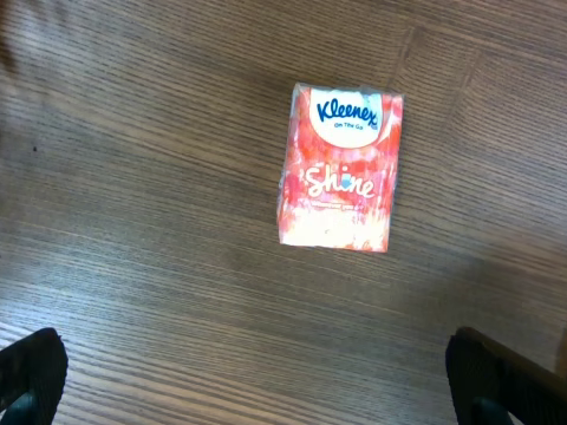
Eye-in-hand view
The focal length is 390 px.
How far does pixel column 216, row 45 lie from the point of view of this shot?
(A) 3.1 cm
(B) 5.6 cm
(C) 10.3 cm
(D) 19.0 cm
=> D
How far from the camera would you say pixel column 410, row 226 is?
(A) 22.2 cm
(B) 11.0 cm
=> A
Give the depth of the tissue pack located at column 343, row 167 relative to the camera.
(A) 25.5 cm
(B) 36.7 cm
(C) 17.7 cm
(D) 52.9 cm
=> C
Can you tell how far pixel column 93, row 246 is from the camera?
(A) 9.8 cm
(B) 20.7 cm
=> B
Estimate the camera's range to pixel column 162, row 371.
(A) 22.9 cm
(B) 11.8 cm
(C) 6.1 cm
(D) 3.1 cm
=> A
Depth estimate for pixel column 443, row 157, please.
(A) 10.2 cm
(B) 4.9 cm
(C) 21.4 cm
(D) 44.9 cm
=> C
